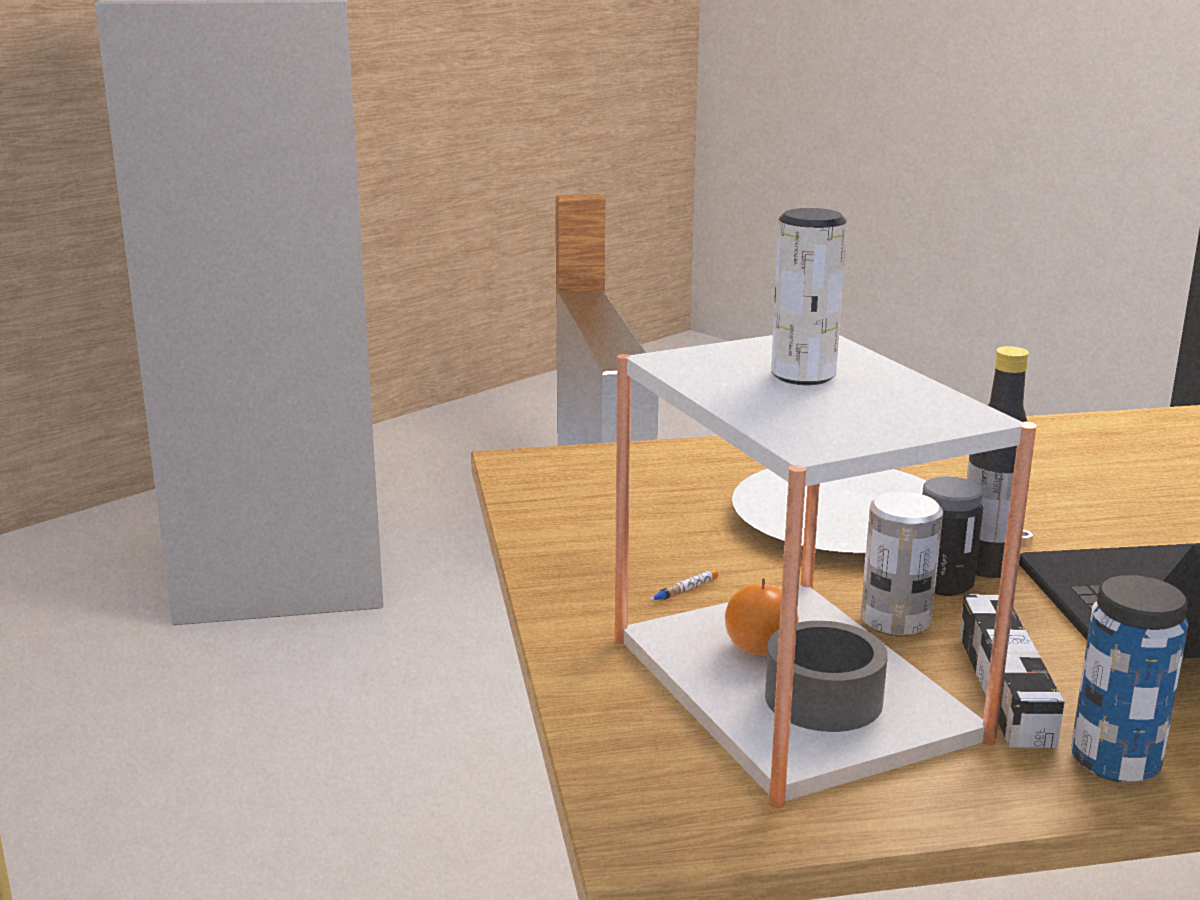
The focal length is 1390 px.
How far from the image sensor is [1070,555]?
143.2 cm

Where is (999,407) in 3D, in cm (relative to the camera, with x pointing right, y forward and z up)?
(39.0, 136.1, 4.2)

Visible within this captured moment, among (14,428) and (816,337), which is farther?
(14,428)

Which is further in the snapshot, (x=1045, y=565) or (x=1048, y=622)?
(x=1045, y=565)

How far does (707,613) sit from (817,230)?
1.336 ft

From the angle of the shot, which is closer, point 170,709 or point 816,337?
point 816,337

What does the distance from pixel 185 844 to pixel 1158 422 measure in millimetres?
1593

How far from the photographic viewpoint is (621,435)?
1.21 m

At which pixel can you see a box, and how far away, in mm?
(1023, 676), 1147 mm

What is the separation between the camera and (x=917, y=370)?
4.20 meters

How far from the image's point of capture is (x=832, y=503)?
61.85 inches

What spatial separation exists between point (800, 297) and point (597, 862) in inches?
17.83

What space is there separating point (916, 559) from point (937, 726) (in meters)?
0.18

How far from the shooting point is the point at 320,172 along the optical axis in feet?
8.51

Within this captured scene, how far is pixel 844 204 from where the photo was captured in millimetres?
4232

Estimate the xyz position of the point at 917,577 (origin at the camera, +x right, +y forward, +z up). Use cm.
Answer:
(29.0, 127.2, -11.6)

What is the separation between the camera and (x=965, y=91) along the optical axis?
3842mm

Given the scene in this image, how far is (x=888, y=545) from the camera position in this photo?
1.27 metres
